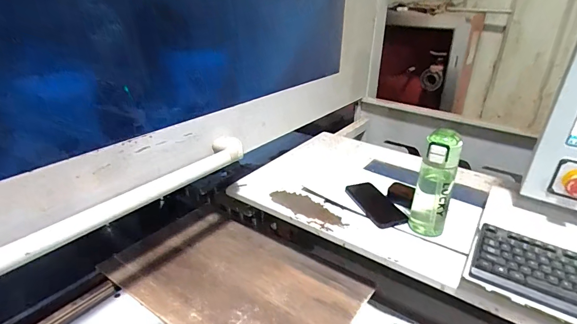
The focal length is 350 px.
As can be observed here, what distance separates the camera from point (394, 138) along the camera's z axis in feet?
4.532

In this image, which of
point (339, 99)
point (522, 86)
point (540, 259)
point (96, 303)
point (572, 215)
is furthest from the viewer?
point (522, 86)

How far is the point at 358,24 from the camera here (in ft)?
3.650

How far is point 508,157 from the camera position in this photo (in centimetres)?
114.5

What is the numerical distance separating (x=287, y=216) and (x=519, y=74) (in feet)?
4.038

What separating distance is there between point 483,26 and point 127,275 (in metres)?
1.475

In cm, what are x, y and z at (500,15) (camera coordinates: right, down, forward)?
(80.5, -55.7, 132.7)

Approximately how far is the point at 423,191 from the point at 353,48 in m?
0.604

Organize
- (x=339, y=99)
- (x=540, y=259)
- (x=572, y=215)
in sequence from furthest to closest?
(x=339, y=99) → (x=572, y=215) → (x=540, y=259)

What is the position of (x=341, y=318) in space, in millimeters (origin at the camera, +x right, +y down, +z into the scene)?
(107, 317, 710)

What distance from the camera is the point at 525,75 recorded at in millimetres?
1427

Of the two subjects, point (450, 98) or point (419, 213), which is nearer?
point (419, 213)

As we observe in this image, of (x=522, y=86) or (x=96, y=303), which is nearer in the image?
(x=96, y=303)

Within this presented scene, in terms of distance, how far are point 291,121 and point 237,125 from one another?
0.207 m

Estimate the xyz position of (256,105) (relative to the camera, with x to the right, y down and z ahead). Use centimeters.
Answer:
(-8.9, -15.4, 96.0)

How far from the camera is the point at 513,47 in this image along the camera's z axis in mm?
1396

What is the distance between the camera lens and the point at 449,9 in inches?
51.48

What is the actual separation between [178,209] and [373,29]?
3.009 feet

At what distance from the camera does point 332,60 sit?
1086mm

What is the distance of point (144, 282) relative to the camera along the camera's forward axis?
0.812m

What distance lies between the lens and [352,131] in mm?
1364

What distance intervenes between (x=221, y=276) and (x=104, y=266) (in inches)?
11.83
